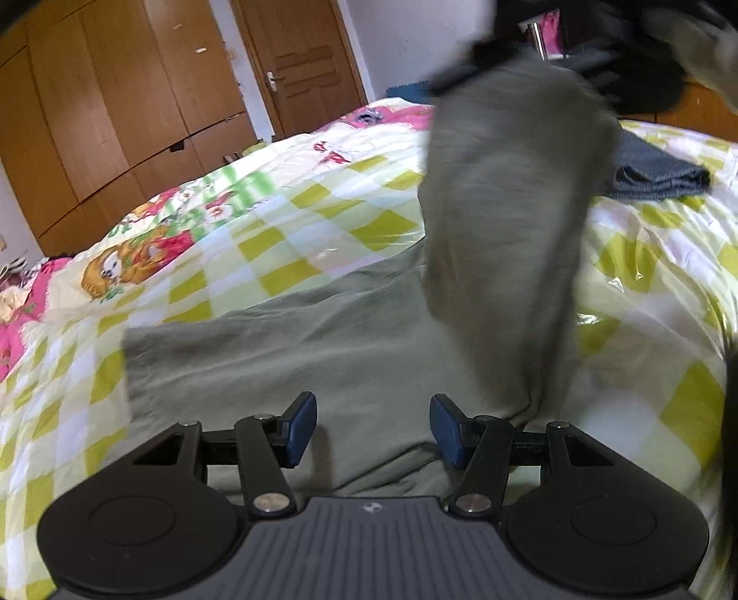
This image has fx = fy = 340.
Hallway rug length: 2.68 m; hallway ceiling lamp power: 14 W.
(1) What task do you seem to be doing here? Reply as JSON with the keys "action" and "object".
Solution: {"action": "folding", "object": "grey cloth"}
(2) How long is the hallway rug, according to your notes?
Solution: 2.68 m
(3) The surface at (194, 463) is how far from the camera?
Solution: 0.2 ft
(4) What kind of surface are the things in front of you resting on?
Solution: They are resting on what looks like a bed with a shiny checked cover.
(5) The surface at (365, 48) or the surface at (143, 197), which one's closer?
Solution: the surface at (143, 197)
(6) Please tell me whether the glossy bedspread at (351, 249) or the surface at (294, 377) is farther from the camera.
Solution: the glossy bedspread at (351, 249)
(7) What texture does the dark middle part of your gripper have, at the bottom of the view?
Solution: Parallel ridges
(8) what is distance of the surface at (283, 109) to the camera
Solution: 7.7 ft
